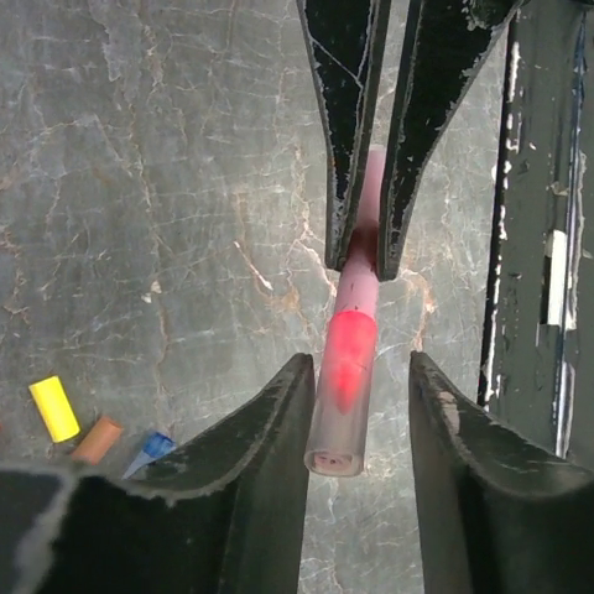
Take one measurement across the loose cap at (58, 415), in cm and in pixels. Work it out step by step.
True size ≈ 3.1 cm
Edges: (42, 380), (69, 440)
Apparent size = √((69 - 42)² + (440 - 380)²) = 66 px
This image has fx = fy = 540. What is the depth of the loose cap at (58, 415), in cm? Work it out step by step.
Depth = focal length × true size / apparent size = 540 × 3.1 / 66 = 25.4 cm
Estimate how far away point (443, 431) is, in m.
0.091
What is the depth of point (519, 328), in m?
0.375
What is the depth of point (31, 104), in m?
0.265
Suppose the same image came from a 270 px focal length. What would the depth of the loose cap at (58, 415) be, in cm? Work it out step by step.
Depth = focal length × true size / apparent size = 270 × 3.1 / 66 = 12.7 cm
